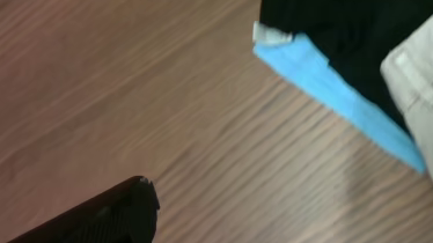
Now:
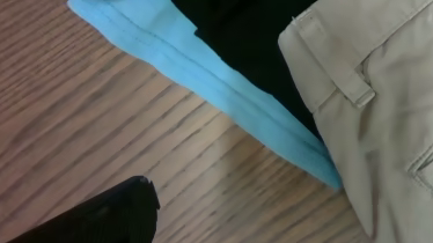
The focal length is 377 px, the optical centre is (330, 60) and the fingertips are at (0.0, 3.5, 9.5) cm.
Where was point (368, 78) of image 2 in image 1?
out of view
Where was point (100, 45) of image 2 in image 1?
[269, 74]
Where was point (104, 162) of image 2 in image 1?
[270, 148]
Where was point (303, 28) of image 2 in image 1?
[396, 58]
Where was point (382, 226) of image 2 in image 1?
out of view
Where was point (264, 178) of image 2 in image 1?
[371, 164]
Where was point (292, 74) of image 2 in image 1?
[388, 88]
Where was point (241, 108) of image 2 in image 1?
[355, 113]
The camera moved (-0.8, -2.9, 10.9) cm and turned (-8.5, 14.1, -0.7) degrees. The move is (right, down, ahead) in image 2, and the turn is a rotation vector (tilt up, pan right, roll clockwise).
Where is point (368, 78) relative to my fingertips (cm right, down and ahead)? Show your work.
In image 1: out of view, so can't triangulate
Depth by eye ≈ 18.8 cm
Right of the camera = (x − centre x) × depth ÷ focal length = (368 − 330) × 18.8 ÷ 377 = 1.9 cm
Down from the camera = (y − centre y) × depth ÷ focal length = (78 − 60) × 18.8 ÷ 377 = 0.9 cm
From the fingertips = (right, down, depth) − fingertips = (1.9, 0.9, 18.8) − (0.0, 3.5, 9.5) = (1.9, -2.6, 9.3) cm
Is that point where the fingertips would close? no
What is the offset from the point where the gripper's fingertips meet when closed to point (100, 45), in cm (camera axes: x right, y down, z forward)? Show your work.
In image 1: (269, 74)
Lens distortion: small
With the camera's turn undone = (269, 74) rotated by (8.5, -14.1, 0.7) degrees = (167, 15)
Parallax in x = 167 − 100 = 67 px
Pixels from centre = 167 − 330 = -163 px
Depth = (focal length × move right − pixels from centre × move ahead) ÷ parallax = (377 × (-0.8) − (-163) × 10.9) ÷ 67 = (-301.6 − (-1776.7)) ÷ 67 = 1475.1 ÷ 67 = 22.0 cm
Right of the camera = (x − centre x) × depth ÷ focal length = (100 − 330) × 22.0 ÷ 377 = -13.4 cm
Down from the camera = (y − centre y) × depth ÷ focal length = (45 − 60) × 22.0 ÷ 377 = -0.9 cm
From the fingertips = (right, down, depth) − fingertips = (-13.4, -0.9, 22.0) − (0.0, 3.5, 9.5) = (-13.4, -4.4, 12.5) cm
Is that point where the fingertips would close? no
